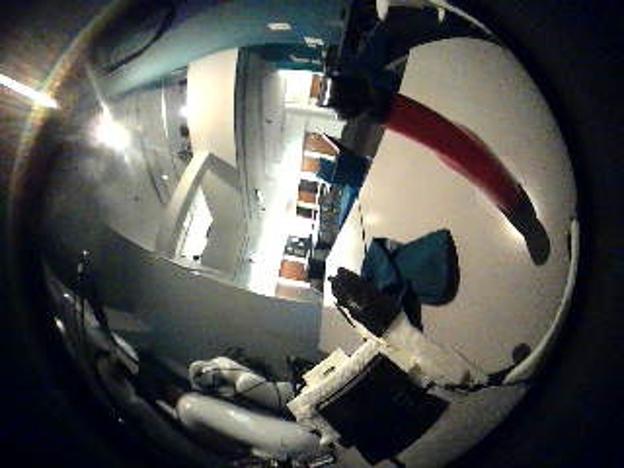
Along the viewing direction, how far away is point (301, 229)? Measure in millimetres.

6376mm

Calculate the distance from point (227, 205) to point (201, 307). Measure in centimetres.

265.7cm

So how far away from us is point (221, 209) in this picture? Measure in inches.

146.1in

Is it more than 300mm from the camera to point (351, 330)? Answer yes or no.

Yes

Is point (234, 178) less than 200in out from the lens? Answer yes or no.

Yes

